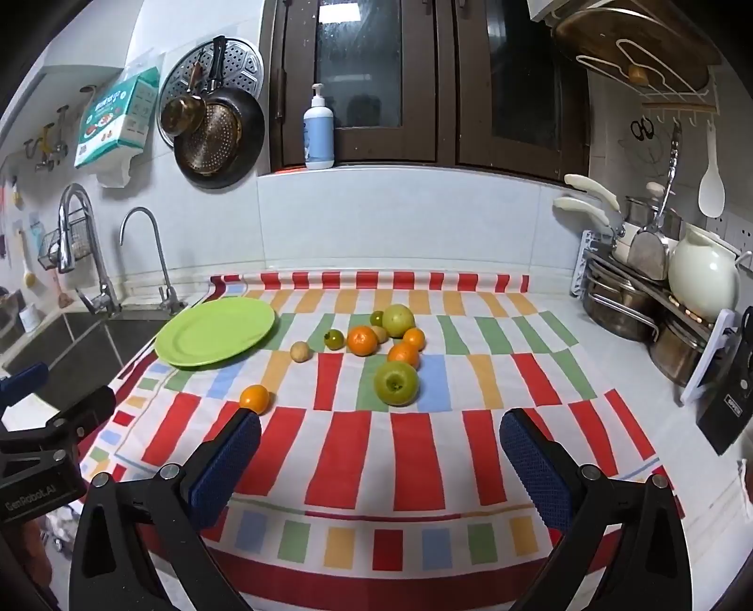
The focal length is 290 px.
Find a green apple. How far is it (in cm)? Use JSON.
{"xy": [396, 380], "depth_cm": 30.1}
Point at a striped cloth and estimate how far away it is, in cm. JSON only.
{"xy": [362, 504], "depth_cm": 21.1}
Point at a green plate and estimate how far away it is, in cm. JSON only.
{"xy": [212, 332], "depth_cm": 43.8}
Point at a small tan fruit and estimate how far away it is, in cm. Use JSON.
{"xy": [299, 351], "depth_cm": 37.6}
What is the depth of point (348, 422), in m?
0.294
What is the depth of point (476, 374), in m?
0.360
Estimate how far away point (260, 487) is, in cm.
21.6
